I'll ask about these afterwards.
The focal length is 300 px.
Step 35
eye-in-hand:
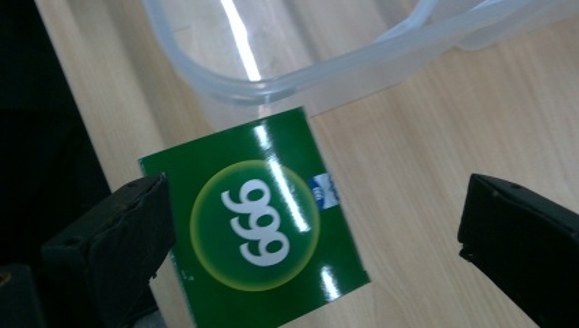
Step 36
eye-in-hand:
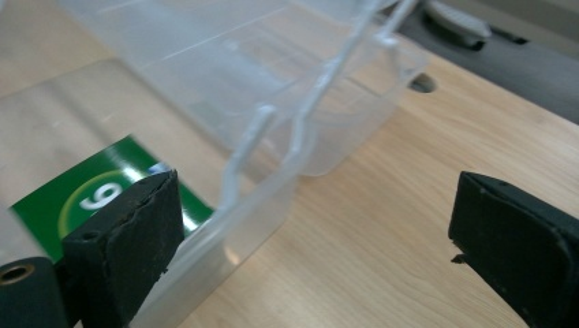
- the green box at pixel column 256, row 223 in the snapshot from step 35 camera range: 12.4 centimetres
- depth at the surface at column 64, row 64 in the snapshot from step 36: 35.7 centimetres
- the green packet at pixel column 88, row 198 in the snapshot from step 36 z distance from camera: 16.5 centimetres
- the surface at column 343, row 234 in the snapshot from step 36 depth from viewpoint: 26.1 centimetres
